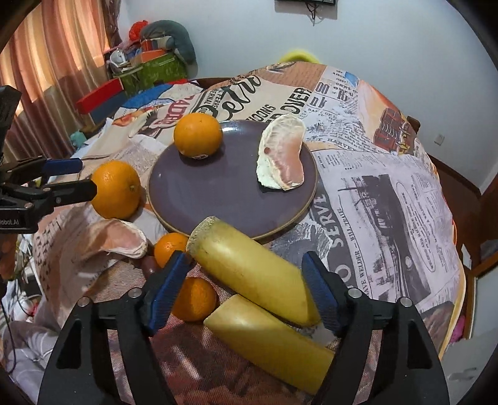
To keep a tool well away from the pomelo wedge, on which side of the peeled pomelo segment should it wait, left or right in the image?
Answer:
left
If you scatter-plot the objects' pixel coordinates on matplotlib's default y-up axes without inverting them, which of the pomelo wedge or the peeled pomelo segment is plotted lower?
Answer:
the pomelo wedge
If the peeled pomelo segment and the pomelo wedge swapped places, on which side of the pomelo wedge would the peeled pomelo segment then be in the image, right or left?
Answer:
right
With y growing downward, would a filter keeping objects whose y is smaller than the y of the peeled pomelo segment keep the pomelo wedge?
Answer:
yes
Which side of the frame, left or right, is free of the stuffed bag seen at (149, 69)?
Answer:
right
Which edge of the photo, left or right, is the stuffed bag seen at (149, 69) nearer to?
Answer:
left
